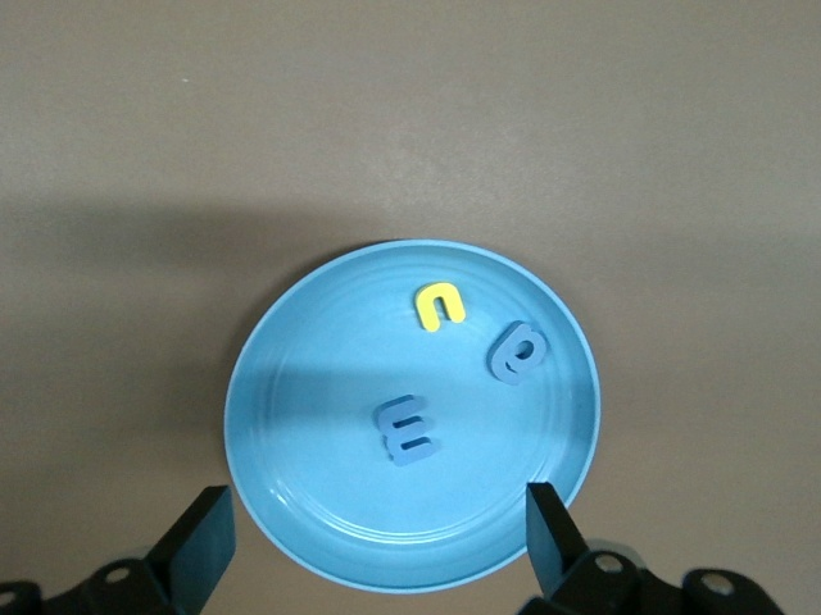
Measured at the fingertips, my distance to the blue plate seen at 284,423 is 11.7 cm.
